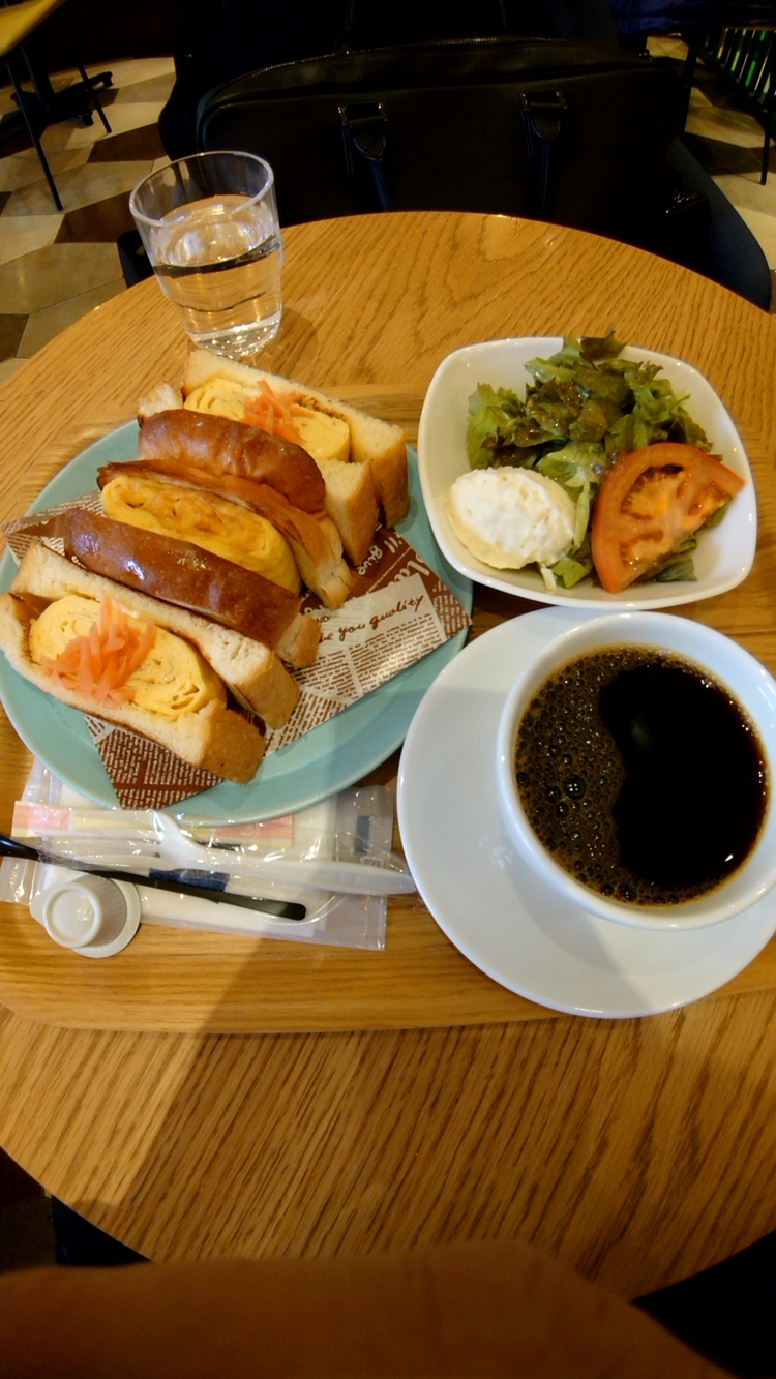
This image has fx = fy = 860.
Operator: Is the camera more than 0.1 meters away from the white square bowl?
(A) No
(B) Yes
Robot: (B)
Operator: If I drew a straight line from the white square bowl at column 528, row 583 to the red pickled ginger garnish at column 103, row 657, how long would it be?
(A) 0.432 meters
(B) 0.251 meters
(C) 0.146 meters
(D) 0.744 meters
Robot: (C)
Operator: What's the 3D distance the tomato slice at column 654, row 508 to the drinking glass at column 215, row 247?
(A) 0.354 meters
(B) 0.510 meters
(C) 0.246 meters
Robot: (C)
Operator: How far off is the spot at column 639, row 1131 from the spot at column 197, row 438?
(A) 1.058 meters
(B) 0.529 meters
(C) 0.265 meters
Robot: (C)
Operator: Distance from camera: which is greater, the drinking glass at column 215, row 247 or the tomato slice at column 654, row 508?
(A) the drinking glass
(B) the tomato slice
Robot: (A)
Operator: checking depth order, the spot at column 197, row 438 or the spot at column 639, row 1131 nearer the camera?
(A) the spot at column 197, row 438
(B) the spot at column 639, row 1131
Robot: (B)
